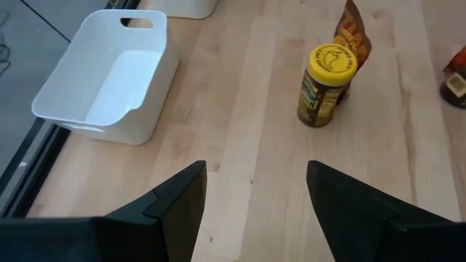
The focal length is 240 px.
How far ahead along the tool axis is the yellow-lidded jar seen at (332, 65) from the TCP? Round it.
Roughly 15 cm ahead of the tips.
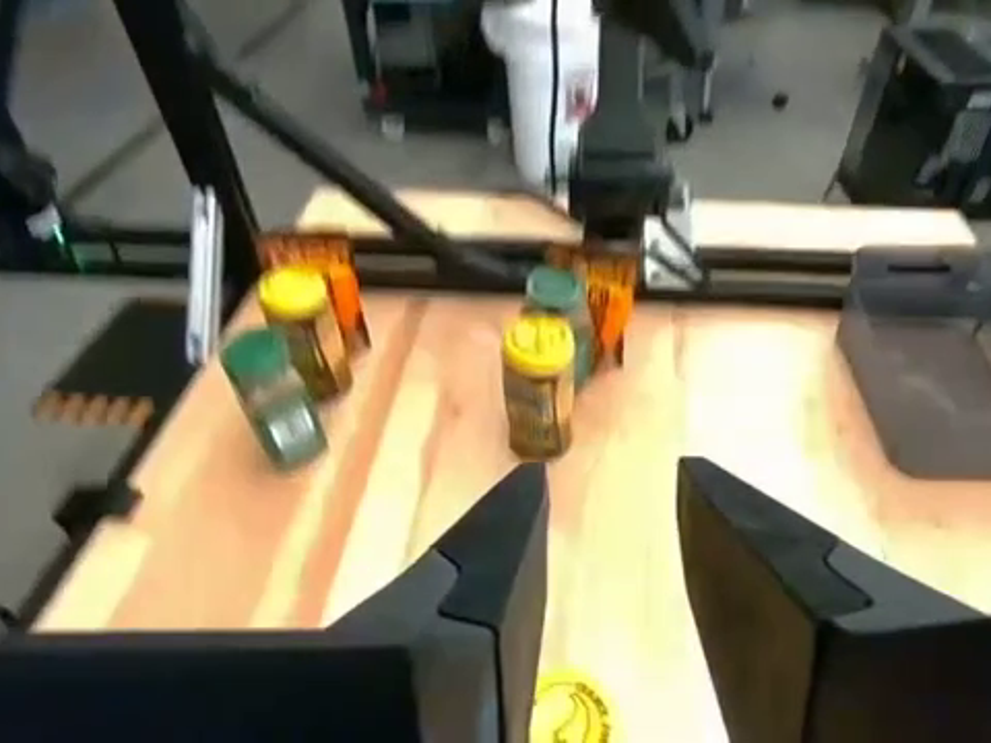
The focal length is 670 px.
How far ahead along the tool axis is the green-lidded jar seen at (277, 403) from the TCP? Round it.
Roughly 33 cm ahead of the tips.
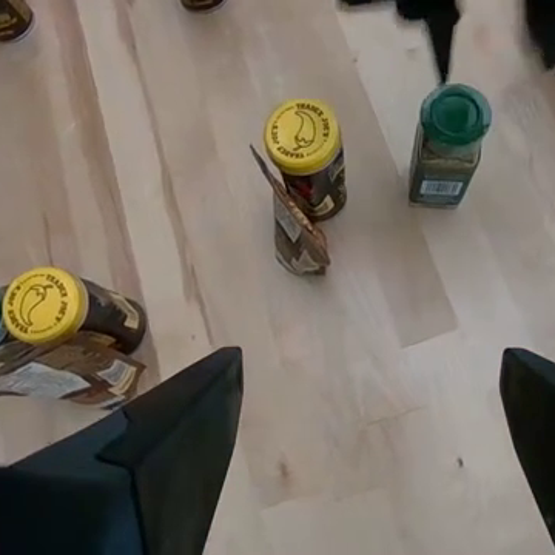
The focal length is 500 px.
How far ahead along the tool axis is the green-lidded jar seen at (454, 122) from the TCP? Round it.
Roughly 23 cm ahead of the tips.
